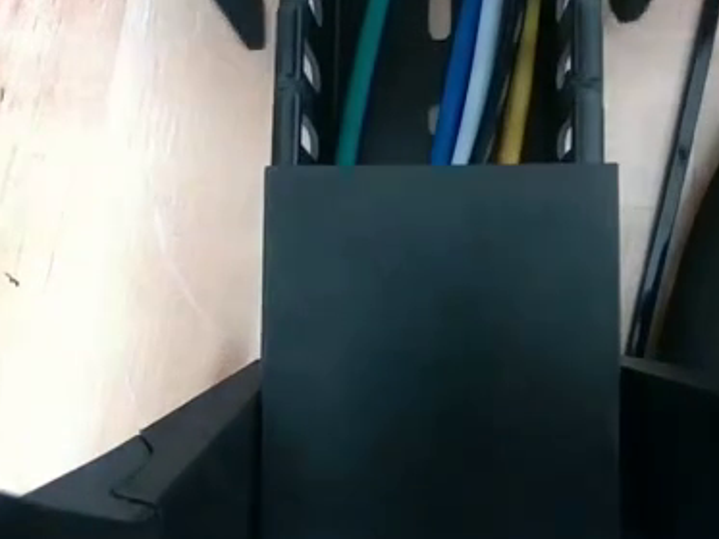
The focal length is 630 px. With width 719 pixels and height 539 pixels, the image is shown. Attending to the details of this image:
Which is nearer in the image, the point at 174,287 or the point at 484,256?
the point at 484,256

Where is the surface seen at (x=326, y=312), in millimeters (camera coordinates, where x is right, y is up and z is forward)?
(-5, -6, 87)

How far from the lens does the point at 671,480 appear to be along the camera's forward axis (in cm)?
7.8

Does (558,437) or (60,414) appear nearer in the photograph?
(558,437)

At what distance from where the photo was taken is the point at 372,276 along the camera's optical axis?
8.7 cm

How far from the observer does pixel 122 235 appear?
146 millimetres

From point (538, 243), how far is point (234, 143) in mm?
85

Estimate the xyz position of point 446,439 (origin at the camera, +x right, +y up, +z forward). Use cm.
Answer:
(1.2, -2.3, 8.5)

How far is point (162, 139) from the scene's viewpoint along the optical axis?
148 millimetres

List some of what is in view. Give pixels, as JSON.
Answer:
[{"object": "cables", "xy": [486, 35]}]

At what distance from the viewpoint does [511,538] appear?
0.273 ft

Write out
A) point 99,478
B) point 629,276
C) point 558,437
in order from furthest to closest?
point 629,276 > point 558,437 > point 99,478

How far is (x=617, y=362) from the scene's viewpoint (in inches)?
3.31

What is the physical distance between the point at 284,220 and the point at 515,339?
0.036 m

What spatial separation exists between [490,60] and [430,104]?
0.065ft

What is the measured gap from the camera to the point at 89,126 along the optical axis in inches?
5.91

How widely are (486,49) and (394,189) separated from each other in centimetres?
4.7

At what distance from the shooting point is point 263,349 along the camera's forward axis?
8.8 cm
